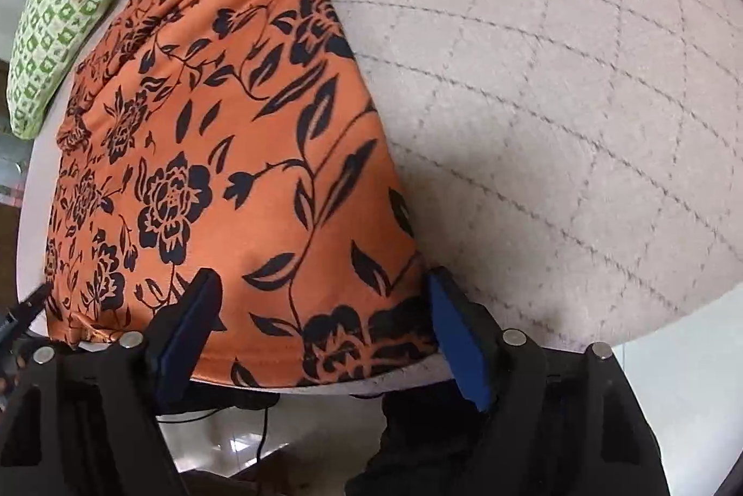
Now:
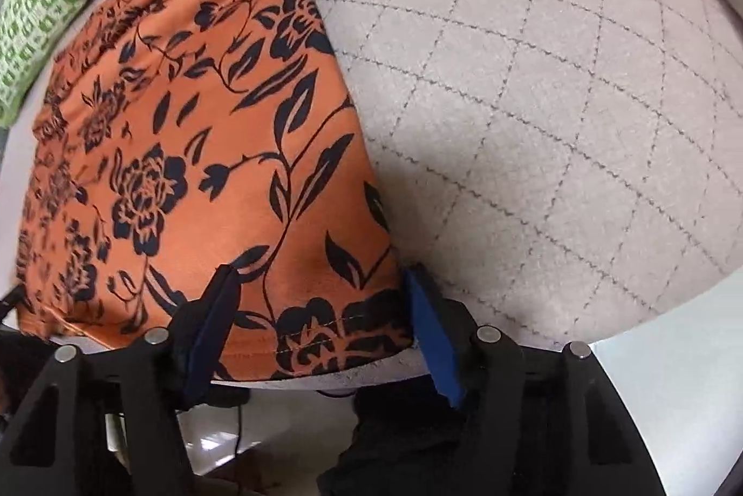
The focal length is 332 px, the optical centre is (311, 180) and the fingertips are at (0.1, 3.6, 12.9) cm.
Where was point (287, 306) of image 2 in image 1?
[313, 314]
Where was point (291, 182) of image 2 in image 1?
[315, 189]
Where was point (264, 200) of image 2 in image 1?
[289, 207]
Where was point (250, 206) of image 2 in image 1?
[275, 213]
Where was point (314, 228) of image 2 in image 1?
[339, 235]
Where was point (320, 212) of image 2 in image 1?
[345, 219]
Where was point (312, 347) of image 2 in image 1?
[338, 355]
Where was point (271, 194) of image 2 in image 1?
[296, 202]
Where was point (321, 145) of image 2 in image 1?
[344, 151]
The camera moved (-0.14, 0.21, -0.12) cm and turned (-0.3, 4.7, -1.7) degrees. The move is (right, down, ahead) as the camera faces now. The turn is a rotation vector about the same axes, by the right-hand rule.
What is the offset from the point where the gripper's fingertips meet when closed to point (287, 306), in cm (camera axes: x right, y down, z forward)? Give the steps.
Match in image 1: (313, 314)
Lens distortion: small
Corrected for the turn = (313, 314) rotated by (0.3, -4.7, 1.7) degrees = (282, 312)
Parallax in y = 312 − 306 = 6 px, too small to triangulate
Depth ≈ 12.3 cm
Right of the camera ≈ -1.0 cm
Down from the camera ≈ 5.0 cm
Offset = (right, down, depth) − fingertips = (-1.0, 5.0, 12.3) − (0.1, 3.6, 12.9) = (-1.1, 1.4, -0.6) cm
Between the fingers? maybe
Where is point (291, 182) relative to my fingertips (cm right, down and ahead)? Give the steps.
Match in image 1: (315, 189)
Lens distortion: small
Corrected for the turn = (315, 189) rotated by (0.3, -4.7, 1.7) degrees = (287, 187)
Parallax in y = 187 − 182 = 5 px, too small to triangulate
Depth ≈ 13.8 cm
Right of the camera = (x − centre x) × depth ÷ focal length = (291 − 311) × 13.8 ÷ 332 = -0.8 cm
Down from the camera = (y − centre y) × depth ÷ focal length = (182 − 180) × 13.8 ÷ 332 = 0.1 cm
Offset = (right, down, depth) − fingertips = (-0.8, 0.1, 13.8) − (0.1, 3.6, 12.9) = (-0.9, -3.5, 0.9) cm
Between the fingers? no
